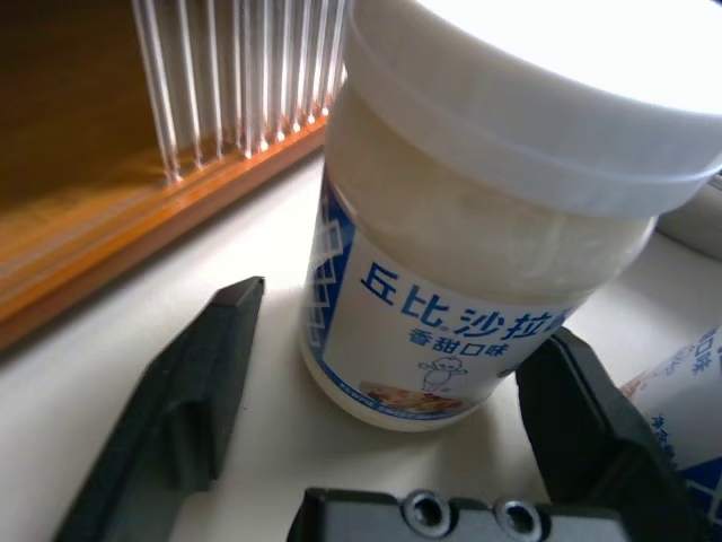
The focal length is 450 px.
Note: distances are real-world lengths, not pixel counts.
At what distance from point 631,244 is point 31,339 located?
0.423 feet

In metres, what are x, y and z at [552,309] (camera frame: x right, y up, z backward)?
(0.029, -0.006, -0.068)

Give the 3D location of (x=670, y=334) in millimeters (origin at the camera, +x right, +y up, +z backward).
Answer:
(98, -19, -138)

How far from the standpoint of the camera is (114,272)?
121 mm

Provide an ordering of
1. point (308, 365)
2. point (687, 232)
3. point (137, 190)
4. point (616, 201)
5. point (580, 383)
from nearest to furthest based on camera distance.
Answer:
point (616, 201), point (580, 383), point (308, 365), point (137, 190), point (687, 232)

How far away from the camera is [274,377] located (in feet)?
0.35

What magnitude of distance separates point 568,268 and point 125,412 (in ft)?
0.22

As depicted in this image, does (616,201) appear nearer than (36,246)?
Yes

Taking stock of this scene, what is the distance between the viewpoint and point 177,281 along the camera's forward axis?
0.12m

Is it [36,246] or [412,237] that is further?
[36,246]

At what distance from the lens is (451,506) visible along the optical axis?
0.197ft

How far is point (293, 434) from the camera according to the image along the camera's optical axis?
100mm

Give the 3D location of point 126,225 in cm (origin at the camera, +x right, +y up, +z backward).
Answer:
(-6.5, 1.3, -12.3)

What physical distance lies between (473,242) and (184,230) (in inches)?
4.05

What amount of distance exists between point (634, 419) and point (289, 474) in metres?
0.07

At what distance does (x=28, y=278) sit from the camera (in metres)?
0.11

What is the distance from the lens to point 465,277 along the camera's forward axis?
61mm

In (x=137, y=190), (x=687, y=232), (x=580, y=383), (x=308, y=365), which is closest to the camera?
(x=580, y=383)

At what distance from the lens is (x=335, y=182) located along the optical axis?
69 mm

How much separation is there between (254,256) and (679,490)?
0.11 meters

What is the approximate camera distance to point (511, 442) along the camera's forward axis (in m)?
0.11

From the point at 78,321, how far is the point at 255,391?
5.0 cm

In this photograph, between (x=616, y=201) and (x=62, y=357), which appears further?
(x=62, y=357)
